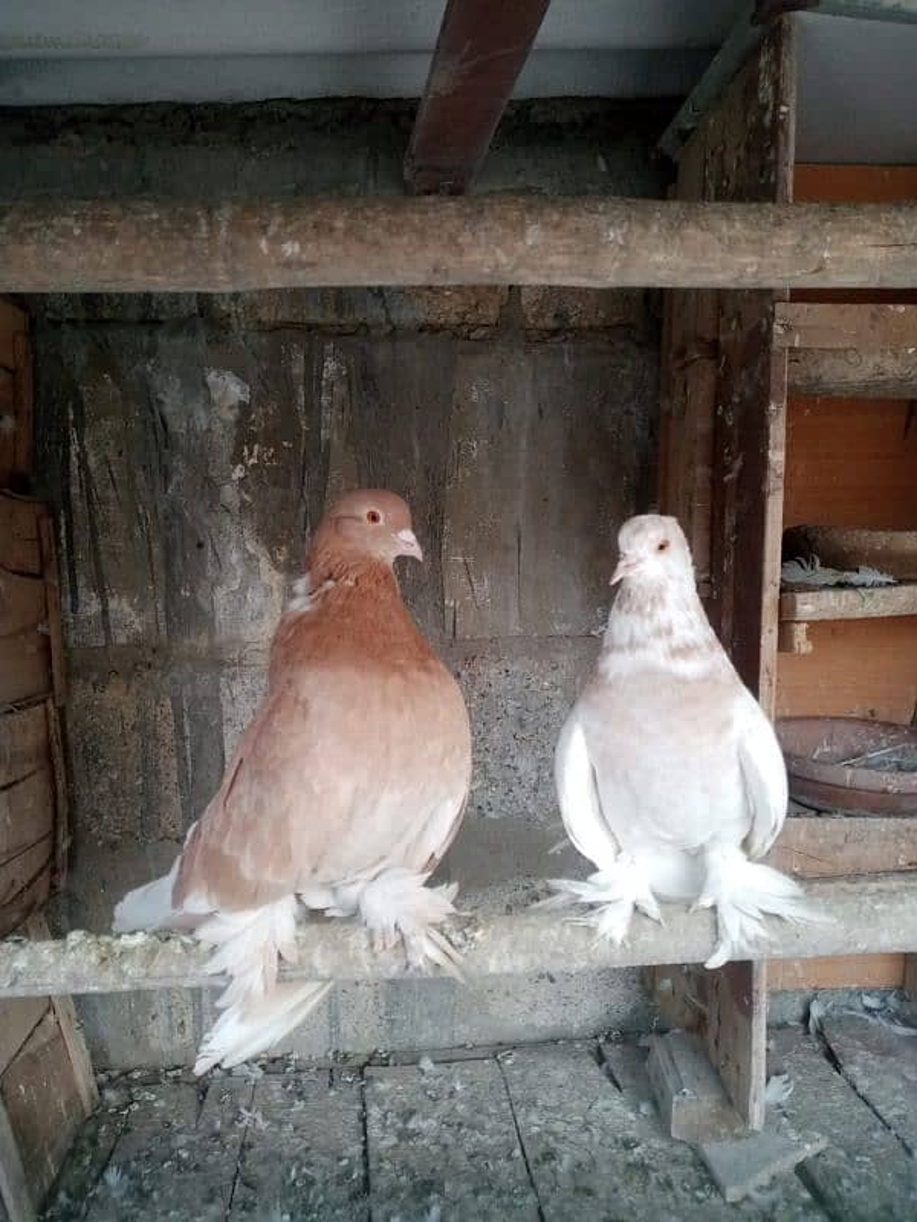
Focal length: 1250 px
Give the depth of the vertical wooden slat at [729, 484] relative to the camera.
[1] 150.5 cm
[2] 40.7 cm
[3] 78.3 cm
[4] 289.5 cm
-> 3
